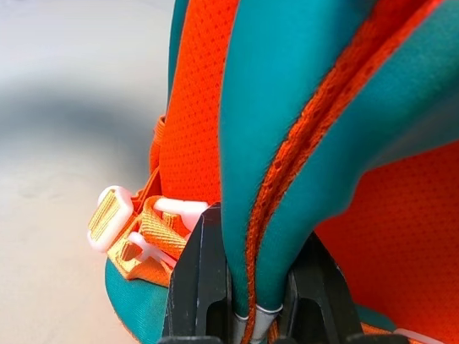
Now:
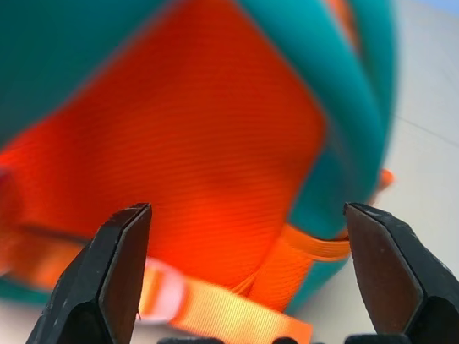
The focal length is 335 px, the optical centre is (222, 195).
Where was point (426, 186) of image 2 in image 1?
out of view
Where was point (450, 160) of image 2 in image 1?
out of view
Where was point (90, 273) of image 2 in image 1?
on the gripper
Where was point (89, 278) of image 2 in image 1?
on the gripper
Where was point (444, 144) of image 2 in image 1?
out of view
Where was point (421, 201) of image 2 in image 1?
out of view
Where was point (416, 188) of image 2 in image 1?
out of view
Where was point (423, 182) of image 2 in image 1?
out of view
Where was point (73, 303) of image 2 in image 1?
on the gripper
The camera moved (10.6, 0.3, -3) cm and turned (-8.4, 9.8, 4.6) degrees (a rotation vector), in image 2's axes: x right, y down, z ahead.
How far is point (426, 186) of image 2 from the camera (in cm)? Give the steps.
Match in image 1: out of view, so can't triangulate
Depth ≈ 39.3 cm
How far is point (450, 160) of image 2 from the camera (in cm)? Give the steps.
Match in image 1: out of view, so can't triangulate
Depth ≈ 43.8 cm
